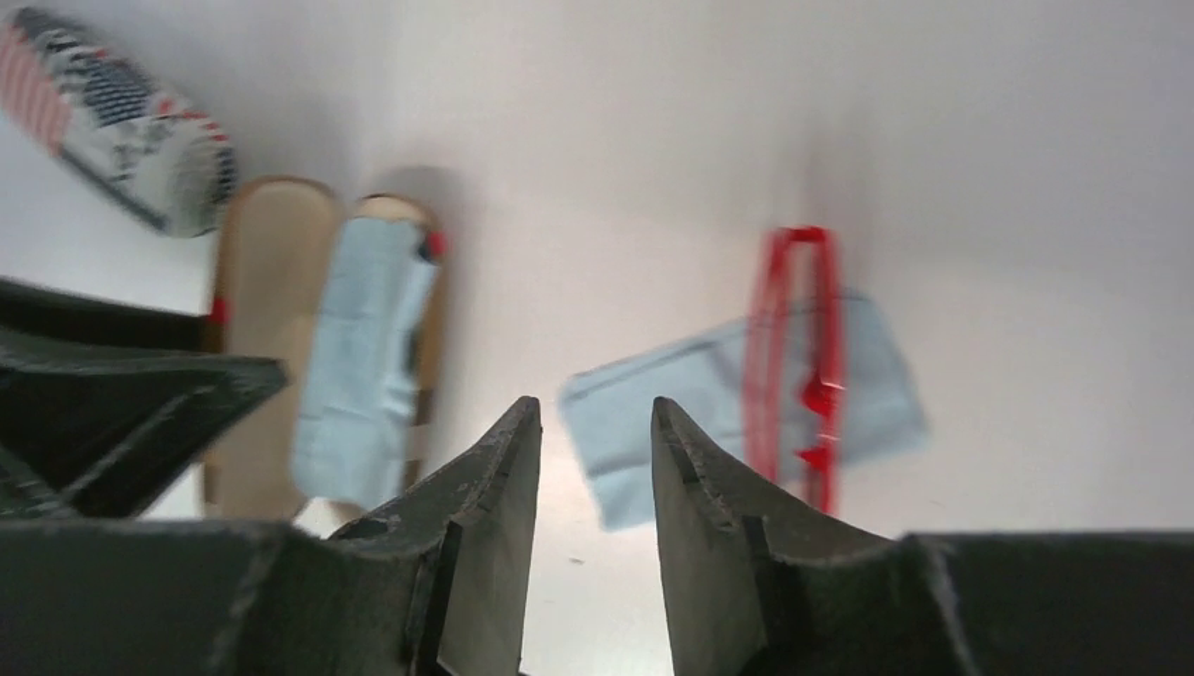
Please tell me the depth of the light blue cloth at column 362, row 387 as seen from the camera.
Around 10.8 inches.
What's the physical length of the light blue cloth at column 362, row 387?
Around 5.3 inches.
